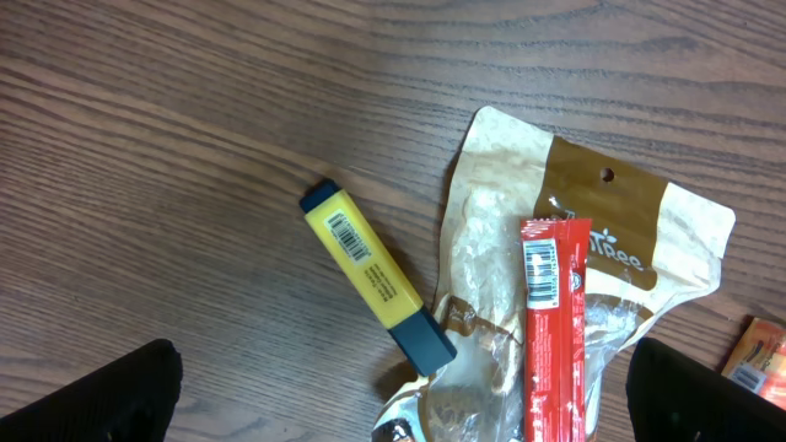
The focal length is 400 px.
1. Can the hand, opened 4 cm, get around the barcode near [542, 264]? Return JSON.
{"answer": true}
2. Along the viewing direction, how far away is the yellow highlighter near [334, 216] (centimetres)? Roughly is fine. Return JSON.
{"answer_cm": 21}
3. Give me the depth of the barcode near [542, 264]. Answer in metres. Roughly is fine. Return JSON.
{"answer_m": 0.19}
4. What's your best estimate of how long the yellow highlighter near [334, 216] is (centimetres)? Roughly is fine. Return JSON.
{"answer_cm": 12}
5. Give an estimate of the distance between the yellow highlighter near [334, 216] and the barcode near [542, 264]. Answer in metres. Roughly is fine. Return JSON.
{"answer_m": 0.10}
